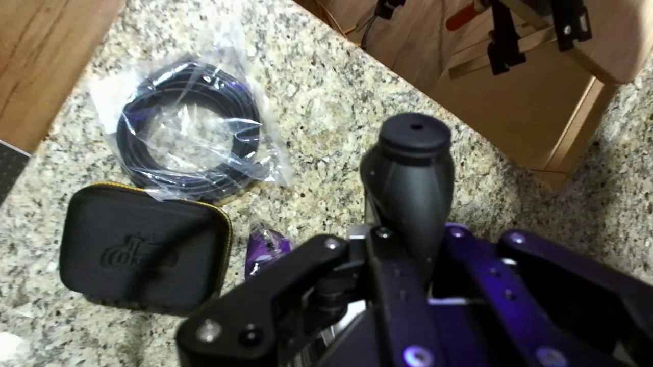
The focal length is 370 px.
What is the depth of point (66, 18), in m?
1.074
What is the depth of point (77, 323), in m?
0.375
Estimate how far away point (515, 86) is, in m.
0.779
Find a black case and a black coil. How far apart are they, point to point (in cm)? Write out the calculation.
Black case: at (146, 246), depth ≈ 32.7 cm
Black coil: at (189, 83), depth ≈ 34.9 cm
Difference in the image plane ≈ 15.2 cm
Depth difference = 34.9 − 32.7 = 2.2 cm
Straight-line distance = √(difference in the image plane² + depth difference²) = √(15.2² + 2.2²) = 15.4 cm
